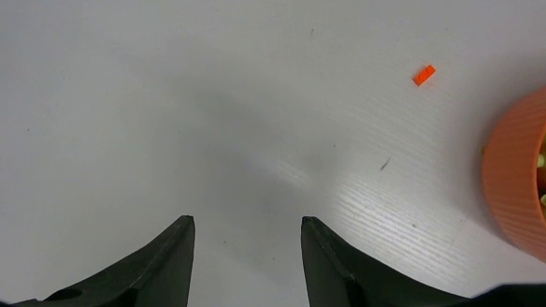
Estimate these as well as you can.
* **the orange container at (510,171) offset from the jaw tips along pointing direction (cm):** 7.5
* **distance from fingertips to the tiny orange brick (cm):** 23.8
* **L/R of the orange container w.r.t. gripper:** right
